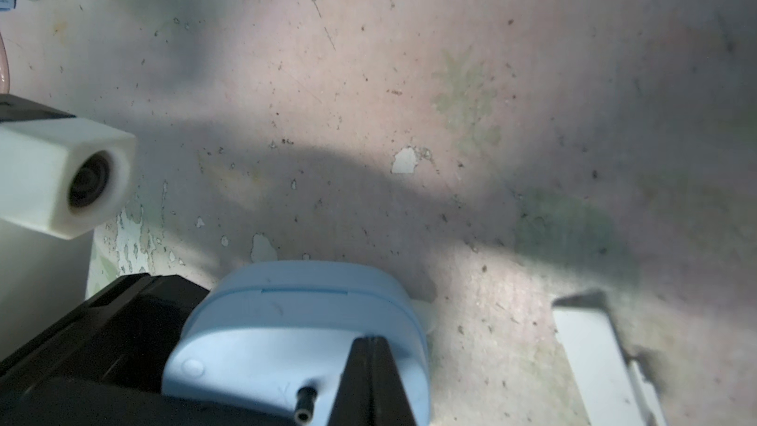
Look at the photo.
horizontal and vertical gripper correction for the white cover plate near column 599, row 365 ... Right: 0.078 m, down: 0.012 m
